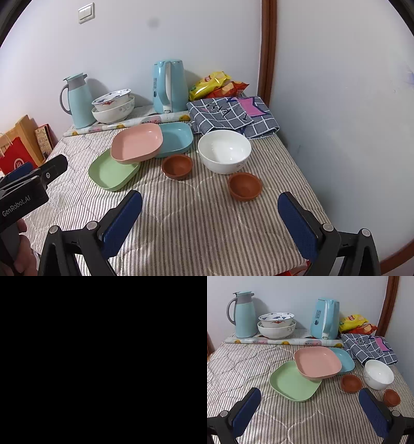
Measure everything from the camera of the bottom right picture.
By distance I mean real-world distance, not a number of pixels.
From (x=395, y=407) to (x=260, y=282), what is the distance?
84.0 cm

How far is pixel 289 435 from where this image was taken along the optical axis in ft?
0.77

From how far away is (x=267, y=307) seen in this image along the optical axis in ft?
1.94

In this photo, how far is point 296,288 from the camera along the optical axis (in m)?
0.54

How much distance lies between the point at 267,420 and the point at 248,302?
0.52 meters

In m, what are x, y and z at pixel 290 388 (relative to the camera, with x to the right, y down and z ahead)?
(-0.061, 0.087, 0.343)

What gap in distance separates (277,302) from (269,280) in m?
0.14

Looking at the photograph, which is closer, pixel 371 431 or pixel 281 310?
pixel 371 431

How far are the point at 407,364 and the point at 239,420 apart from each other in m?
0.75

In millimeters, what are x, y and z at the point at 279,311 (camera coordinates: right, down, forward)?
(-181, -276, 617)

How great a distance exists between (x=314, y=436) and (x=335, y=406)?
10.8 cm

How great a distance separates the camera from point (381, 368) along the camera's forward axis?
395mm

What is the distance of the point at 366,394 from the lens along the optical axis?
0.308ft

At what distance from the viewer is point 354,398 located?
1.103 feet

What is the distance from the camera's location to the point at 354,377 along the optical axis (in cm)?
37.1

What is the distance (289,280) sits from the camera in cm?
51.1

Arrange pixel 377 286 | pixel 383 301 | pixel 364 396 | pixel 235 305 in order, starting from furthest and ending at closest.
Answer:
pixel 383 301
pixel 377 286
pixel 235 305
pixel 364 396

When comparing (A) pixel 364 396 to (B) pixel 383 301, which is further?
(B) pixel 383 301

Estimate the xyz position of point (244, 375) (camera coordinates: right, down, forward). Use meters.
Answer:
(-0.233, 0.056, 0.362)

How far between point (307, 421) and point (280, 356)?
28.0 cm

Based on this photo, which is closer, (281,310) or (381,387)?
(381,387)

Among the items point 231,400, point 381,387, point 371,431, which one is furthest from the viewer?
point 381,387

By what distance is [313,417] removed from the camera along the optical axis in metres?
0.28
